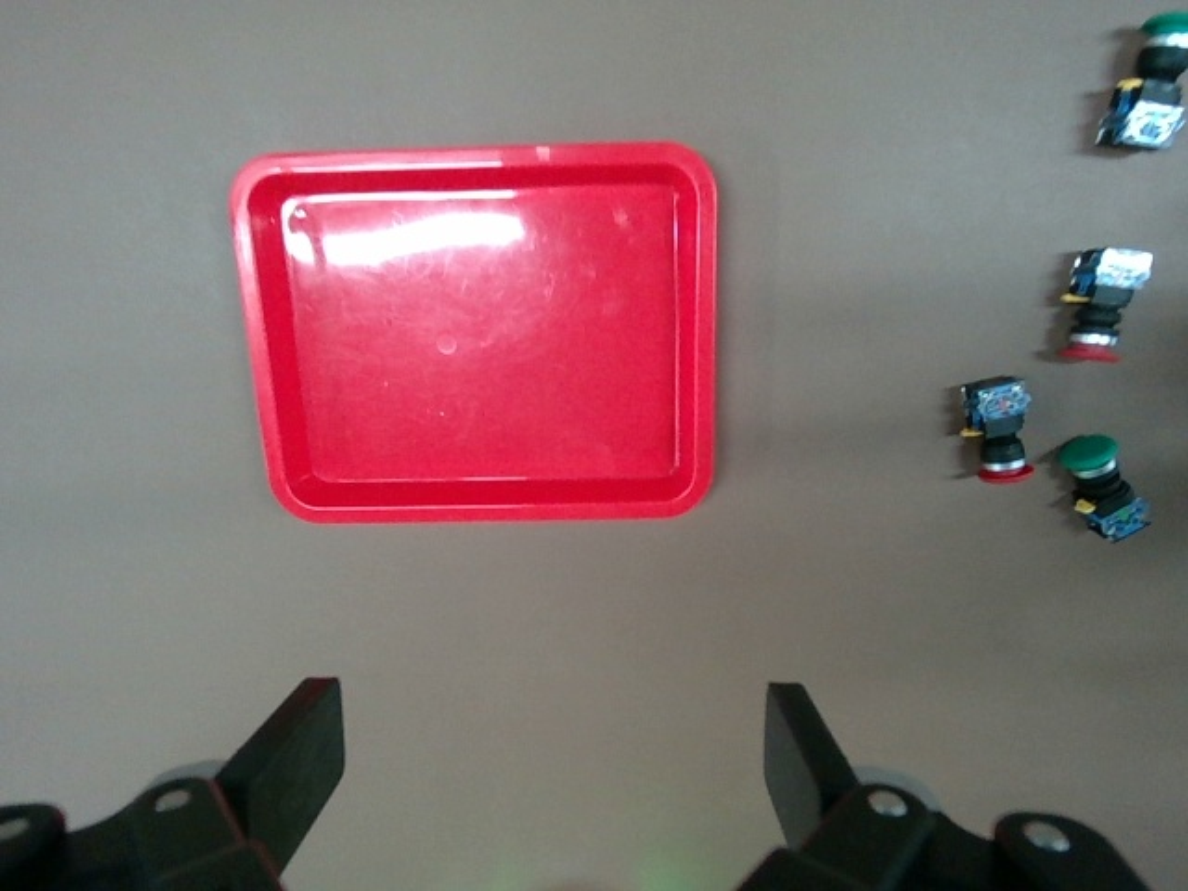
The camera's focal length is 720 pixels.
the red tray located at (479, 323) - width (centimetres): 33.2
